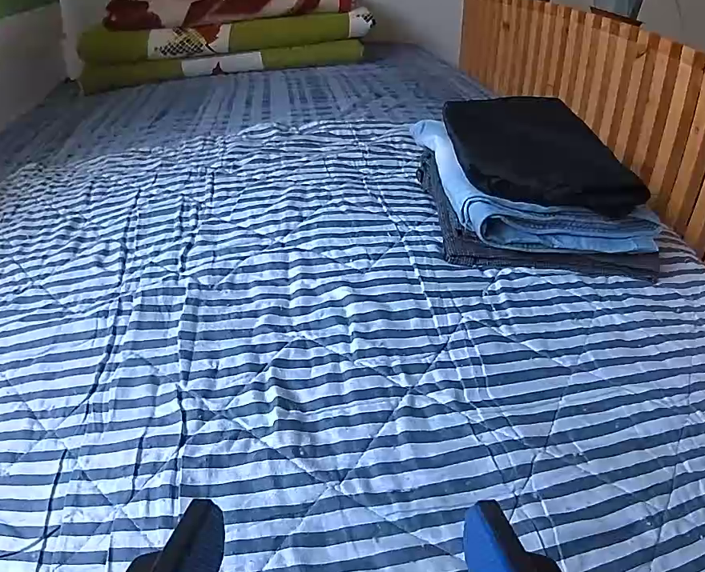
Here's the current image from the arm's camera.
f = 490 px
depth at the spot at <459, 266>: 484 mm
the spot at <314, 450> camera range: 307 mm
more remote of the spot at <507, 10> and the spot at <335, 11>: The spot at <335, 11>
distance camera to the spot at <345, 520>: 267 mm
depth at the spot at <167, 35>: 1230 mm
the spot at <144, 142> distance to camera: 829 mm
